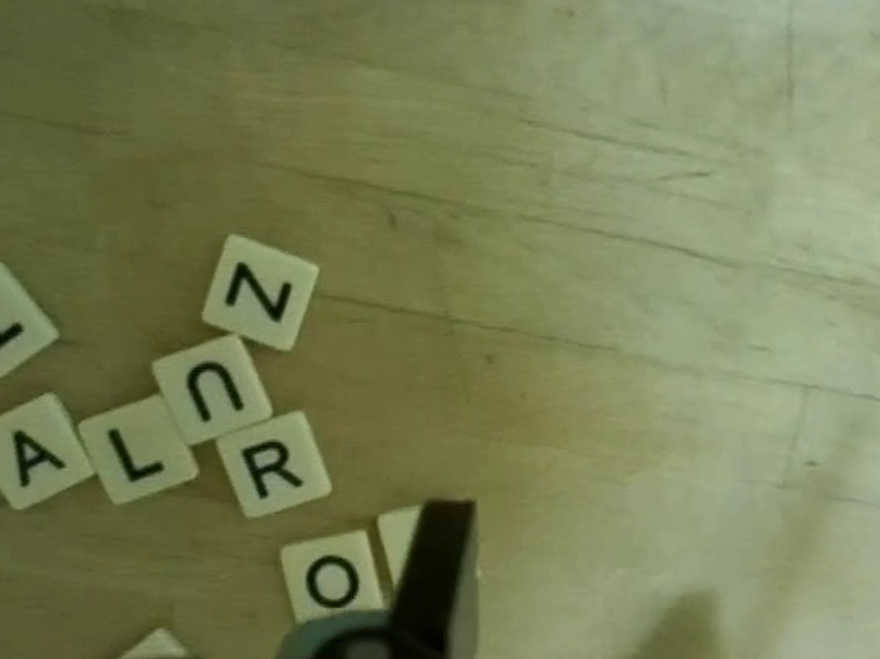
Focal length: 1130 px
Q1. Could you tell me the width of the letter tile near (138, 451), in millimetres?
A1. roughly 18 mm

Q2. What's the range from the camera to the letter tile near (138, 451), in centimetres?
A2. Depth: 23.0 cm.

